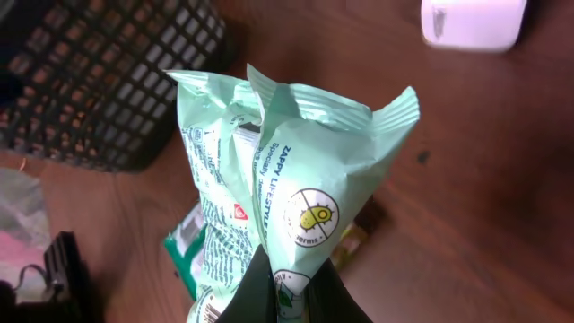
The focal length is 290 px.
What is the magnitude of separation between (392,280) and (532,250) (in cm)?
10.8

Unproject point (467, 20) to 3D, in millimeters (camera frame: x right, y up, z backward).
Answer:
(178, 136, -280)

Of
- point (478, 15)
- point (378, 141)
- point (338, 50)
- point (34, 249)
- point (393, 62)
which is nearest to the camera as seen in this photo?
point (378, 141)

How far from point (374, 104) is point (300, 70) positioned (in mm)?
138

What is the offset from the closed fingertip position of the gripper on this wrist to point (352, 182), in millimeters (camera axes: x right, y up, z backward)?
(14, 30, 35)

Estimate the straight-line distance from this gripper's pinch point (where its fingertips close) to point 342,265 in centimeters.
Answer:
21.0

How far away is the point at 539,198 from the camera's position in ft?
0.753

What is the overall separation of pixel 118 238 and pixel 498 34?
0.606 metres

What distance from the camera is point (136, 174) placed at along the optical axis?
1.830 ft

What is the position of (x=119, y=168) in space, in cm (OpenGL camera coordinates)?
(-29.0, -1.4, -51.0)

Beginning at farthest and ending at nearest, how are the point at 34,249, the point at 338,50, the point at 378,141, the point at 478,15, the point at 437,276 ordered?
the point at 34,249 > the point at 338,50 > the point at 478,15 > the point at 437,276 > the point at 378,141

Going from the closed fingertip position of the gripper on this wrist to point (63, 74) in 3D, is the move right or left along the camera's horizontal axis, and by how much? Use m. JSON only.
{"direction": "left", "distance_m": 0.291}

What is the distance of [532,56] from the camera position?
27.2cm

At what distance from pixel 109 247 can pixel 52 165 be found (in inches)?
18.86

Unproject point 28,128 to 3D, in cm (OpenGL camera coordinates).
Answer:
(-34.8, 4.3, -39.1)

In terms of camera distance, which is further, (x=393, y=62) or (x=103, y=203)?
(x=103, y=203)

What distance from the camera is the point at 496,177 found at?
25.0 centimetres

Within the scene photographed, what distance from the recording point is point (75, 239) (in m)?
0.586

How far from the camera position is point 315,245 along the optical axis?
0.211ft

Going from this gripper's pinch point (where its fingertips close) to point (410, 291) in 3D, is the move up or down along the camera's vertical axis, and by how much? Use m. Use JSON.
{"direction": "down", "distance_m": 0.079}

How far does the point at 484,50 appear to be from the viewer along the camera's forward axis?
29.8 cm

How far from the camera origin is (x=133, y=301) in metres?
0.429

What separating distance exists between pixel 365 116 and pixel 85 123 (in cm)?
48.3

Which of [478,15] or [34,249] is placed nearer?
[478,15]

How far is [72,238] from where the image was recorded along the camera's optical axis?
587 millimetres

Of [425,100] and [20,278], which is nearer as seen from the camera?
[425,100]
